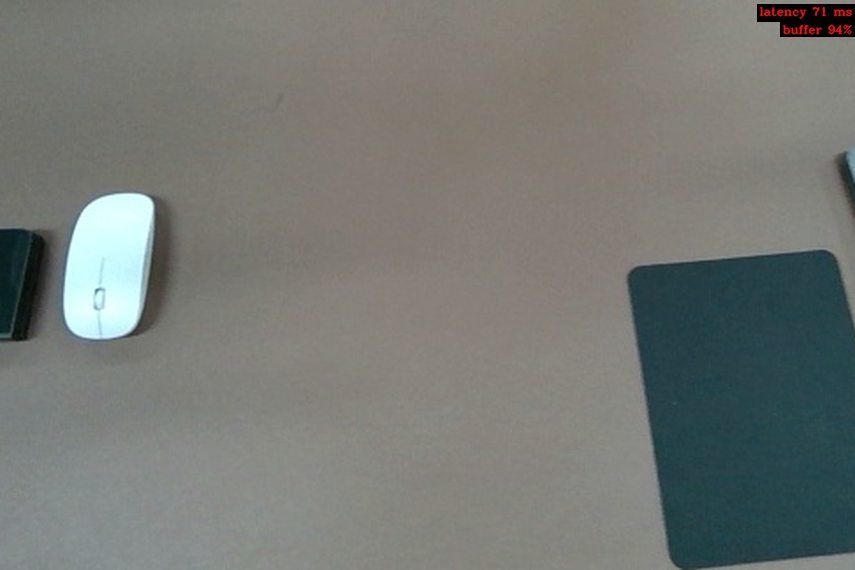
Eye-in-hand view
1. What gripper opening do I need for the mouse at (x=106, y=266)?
2.5 in.
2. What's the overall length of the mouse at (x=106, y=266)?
4.4 in.
